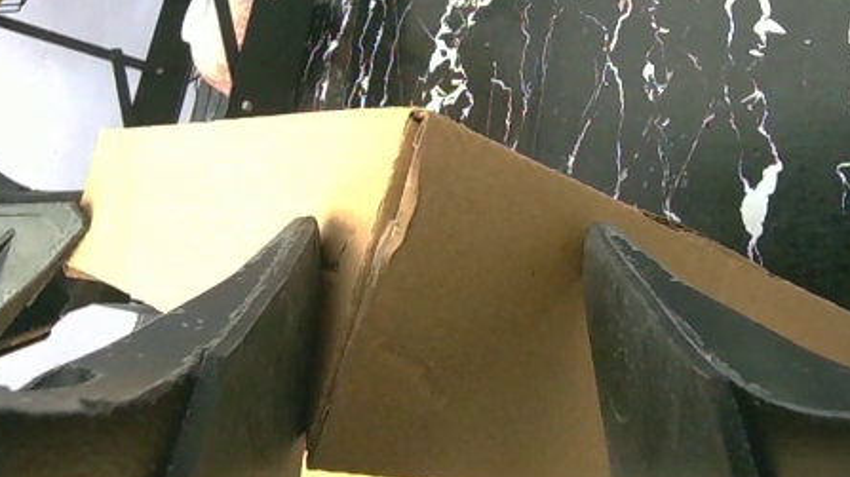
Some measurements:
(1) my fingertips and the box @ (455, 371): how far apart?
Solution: 2.7 centimeters
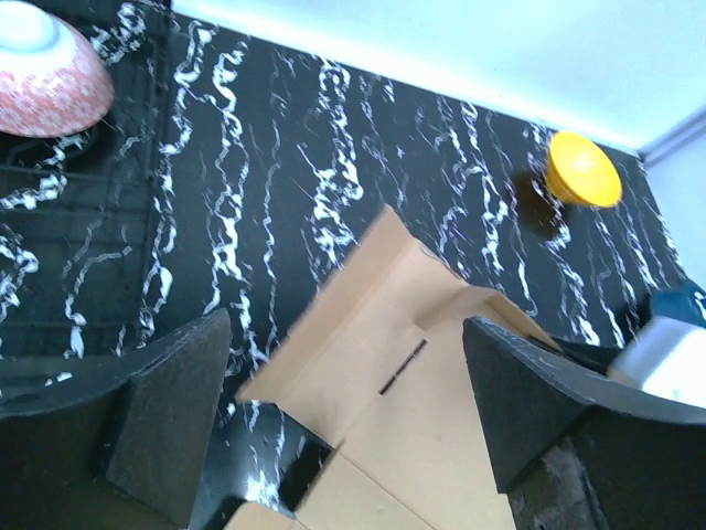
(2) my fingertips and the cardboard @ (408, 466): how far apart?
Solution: 25.9 centimeters
